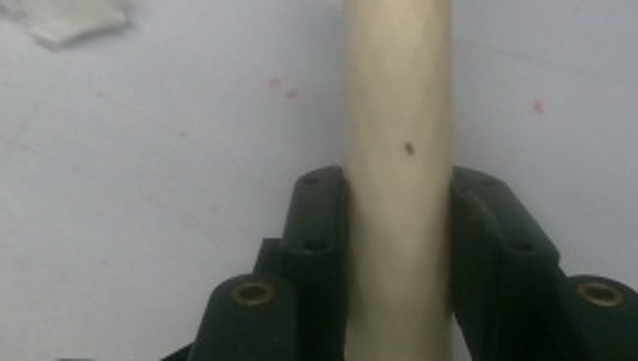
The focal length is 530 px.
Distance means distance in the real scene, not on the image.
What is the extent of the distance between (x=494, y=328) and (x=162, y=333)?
3.17 inches

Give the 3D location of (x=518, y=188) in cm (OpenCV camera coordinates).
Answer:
(5.3, 0.2, 13.6)

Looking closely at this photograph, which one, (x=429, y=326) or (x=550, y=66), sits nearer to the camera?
(x=429, y=326)

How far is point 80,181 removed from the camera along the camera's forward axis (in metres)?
0.142

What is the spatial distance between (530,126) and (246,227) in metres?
0.083

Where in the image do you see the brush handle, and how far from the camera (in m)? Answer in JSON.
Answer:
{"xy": [396, 27], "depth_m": 0.091}

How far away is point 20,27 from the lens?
165 millimetres

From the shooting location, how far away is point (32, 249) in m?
0.134

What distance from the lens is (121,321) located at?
0.410ft

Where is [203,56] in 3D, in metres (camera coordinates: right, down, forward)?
(-0.034, -0.037, 0.158)

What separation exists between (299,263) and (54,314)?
0.080 m

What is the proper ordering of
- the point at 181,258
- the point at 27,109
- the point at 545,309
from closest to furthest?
the point at 545,309 < the point at 181,258 < the point at 27,109

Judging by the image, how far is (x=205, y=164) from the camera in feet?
0.468

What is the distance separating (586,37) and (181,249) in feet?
0.440

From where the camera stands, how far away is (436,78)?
9.1 cm

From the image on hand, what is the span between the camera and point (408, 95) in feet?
0.296

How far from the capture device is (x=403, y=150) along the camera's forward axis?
9.0 centimetres

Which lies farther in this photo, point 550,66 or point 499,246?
point 550,66
